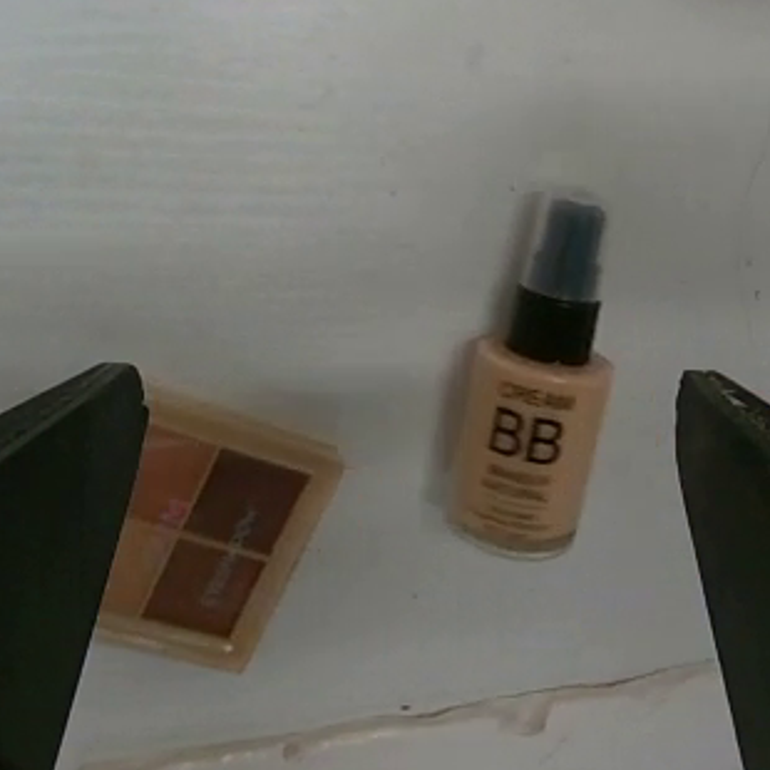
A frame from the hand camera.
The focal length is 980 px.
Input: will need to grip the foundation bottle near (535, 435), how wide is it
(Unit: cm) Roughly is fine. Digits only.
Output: 4
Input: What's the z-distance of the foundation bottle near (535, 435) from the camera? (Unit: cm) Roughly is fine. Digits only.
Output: 25
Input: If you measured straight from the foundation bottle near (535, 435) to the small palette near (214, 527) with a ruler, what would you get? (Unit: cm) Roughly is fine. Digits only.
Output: 9
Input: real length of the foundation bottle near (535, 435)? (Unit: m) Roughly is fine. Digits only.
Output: 0.10
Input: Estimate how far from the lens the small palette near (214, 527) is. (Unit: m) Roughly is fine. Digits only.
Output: 0.25
